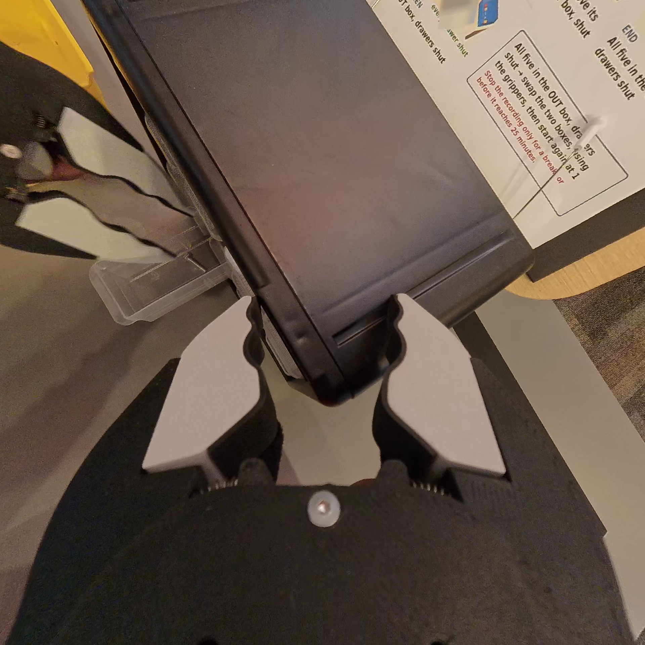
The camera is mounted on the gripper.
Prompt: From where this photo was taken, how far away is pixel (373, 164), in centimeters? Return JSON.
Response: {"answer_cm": 15.5}

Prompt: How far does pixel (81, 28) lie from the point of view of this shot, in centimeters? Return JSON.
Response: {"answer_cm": 36.3}

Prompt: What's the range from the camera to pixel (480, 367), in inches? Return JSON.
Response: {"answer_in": 3.4}

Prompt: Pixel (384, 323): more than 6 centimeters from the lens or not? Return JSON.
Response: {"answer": true}

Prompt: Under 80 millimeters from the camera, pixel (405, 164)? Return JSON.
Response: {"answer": false}

